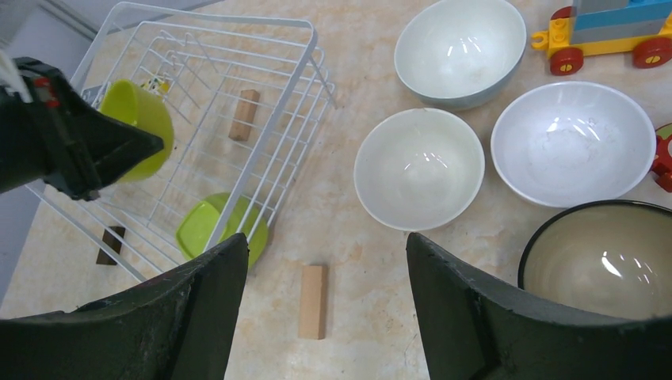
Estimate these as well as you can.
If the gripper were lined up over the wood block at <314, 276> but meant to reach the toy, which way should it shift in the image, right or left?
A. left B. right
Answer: B. right
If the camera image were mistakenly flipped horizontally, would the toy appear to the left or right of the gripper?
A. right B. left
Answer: B. left
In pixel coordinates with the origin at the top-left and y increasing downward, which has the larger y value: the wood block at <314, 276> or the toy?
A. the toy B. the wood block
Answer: B. the wood block
